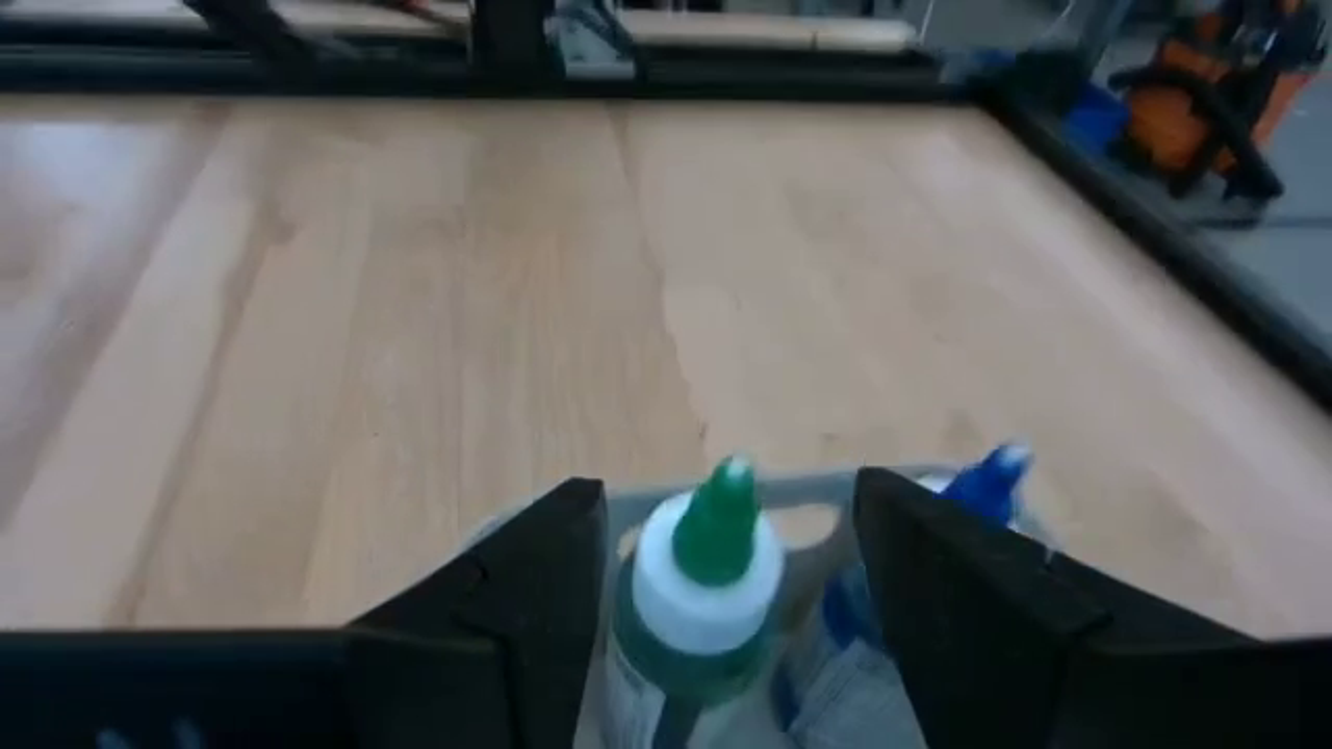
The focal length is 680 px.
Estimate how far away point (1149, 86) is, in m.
2.257
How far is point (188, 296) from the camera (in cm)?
29.7
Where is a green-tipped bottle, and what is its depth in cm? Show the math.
Position in the image: (700, 573)
Endpoints: (617, 594), (767, 616)
Apparent size = √((767 - 617)² + (616 - 594)²) = 152 px
Real size ≈ 2.9 cm
Depth = focal length · real size / apparent size = 680 · 2.9 / 152 = 13.0 cm
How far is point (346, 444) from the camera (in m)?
0.252
